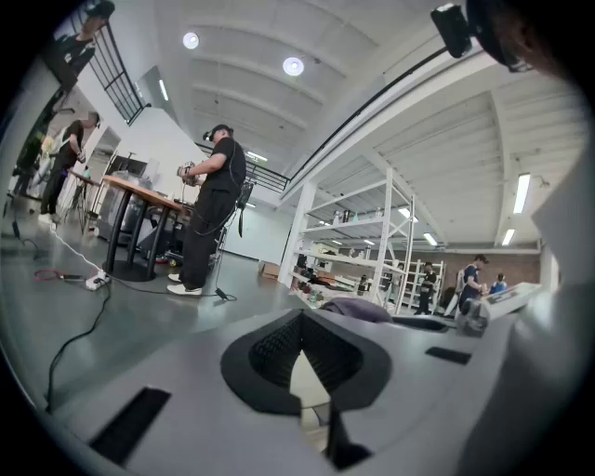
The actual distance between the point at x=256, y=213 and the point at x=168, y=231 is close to 14.9 ft.
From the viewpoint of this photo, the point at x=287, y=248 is 9.5 ft away.
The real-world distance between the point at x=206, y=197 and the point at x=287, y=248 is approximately 6.7 ft.
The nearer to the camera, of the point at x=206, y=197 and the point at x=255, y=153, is the point at x=206, y=197.
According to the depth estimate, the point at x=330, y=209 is 7.7 ft from the camera.
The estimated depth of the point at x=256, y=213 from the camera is 19.2 ft.
